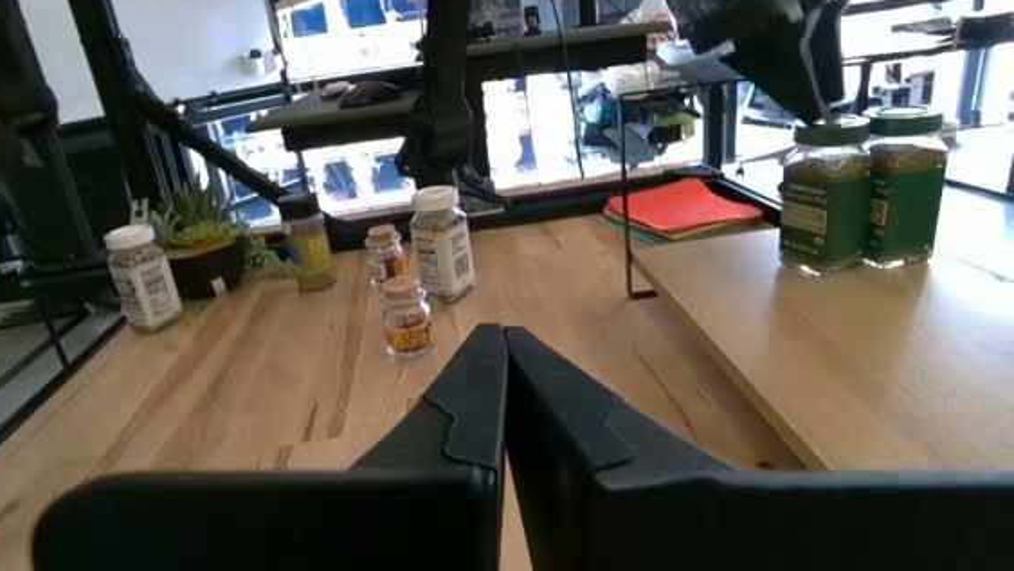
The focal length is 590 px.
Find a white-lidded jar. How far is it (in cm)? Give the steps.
Location: (139, 271)
Edge pixels: (127, 225), (158, 329)
Span in the image = √((158 - 127)² + (329 - 225)²) = 109 px
True span ≈ 11.1 cm
Distance = focal length · true span / span in the image = 590 · 11.1 / 109 = 60.1 cm
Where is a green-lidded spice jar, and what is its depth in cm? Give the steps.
Location: (303, 220)
Edge pixels: (296, 195), (318, 289)
Span in the image = √((318 - 296)² + (289 - 195)²) = 97 px
True span ≈ 10.9 cm
Distance = focal length · true span / span in the image = 590 · 10.9 / 97 = 66.3 cm
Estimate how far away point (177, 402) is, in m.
0.470
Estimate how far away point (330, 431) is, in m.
0.407
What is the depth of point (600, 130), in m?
0.826
